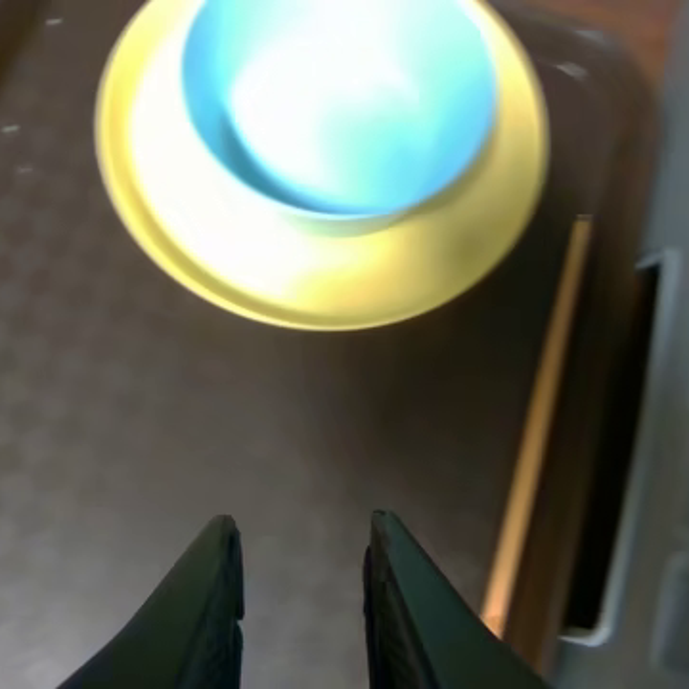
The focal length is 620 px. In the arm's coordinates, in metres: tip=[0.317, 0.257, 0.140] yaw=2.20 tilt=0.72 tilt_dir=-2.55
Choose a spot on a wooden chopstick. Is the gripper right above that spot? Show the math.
Wooden chopstick: at (536, 422)
Where the gripper would land: (279, 545)
Error right in the image ~ 0.103 m
Error up in the image ~ 0.048 m
Image right, in the arm's axes = (cos(yaw), sin(yaw)) = (cos(2.20), sin(2.20)) = (-0.589, 0.808)
Image up, in the arm's axes = (-sin(yaw), cos(yaw)) = (-0.808, -0.589)
Move = error right * image right + error up * image up = 0.103 * (-0.589, 0.808) + 0.048 * (-0.808, -0.589) = (-0.099, 0.055) m
Goal = tip + move = (0.317, 0.257) + (-0.099, 0.055) = (0.218, 0.312) m
Length of the move = sqrt((-0.099)**2 + 0.055**2) = 0.113 m
Lined up (within 0.02 m)? 0.113 >= 0.02, so no
